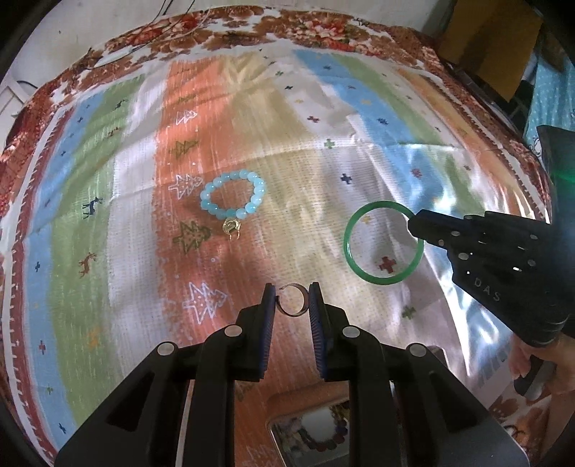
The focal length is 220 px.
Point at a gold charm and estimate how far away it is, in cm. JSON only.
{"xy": [230, 226], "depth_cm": 22.1}
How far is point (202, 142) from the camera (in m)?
0.262
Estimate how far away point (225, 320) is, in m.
0.184
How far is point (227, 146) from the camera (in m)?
0.263
